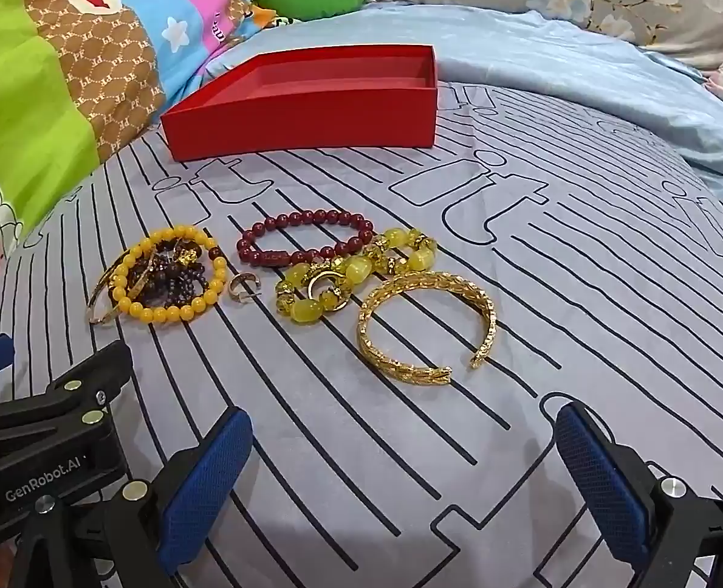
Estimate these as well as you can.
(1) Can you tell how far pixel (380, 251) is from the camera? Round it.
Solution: Approximately 7 in.
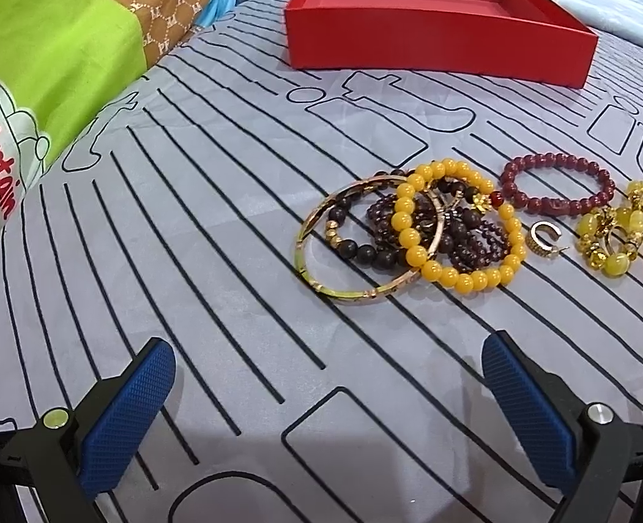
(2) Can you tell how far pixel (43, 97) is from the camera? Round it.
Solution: Approximately 8 in.
